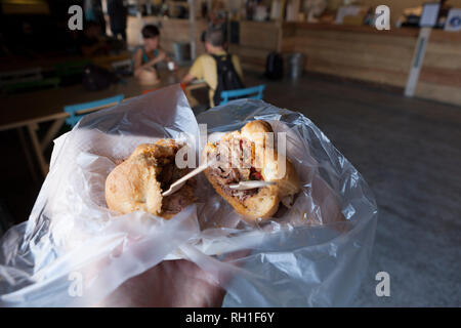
> Range to the seated person at pixel x=215, y=67? No need to be exact.
9 ft
> For a 2 ft opening, is the seated person at pixel x=215, y=67 narrow enough? (yes/no)
yes
> From the camera, how far is the black backpack at pixel x=225, y=77? No need to be exact.
9 ft
